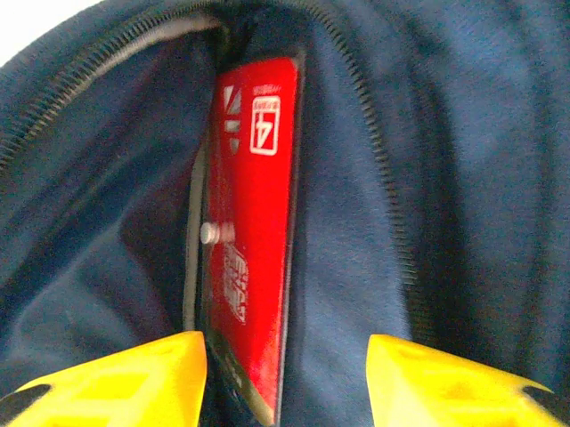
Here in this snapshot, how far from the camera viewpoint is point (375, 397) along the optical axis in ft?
0.284

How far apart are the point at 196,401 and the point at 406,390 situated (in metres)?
0.051

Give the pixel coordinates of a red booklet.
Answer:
(254, 205)

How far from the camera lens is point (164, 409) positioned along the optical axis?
0.065m

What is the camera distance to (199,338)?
0.088 metres

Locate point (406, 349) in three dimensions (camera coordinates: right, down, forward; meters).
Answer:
(0.028, 0.030, 0.080)

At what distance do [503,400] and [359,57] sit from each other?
93 millimetres

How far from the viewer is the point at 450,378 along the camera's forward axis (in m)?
0.070

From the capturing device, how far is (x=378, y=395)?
0.083m

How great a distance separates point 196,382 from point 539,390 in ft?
0.237

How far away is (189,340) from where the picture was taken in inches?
3.27

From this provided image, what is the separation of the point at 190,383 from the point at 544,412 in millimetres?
69

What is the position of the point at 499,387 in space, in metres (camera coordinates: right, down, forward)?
(0.039, 0.031, 0.064)

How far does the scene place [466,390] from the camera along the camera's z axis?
2.73 inches

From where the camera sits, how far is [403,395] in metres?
0.067
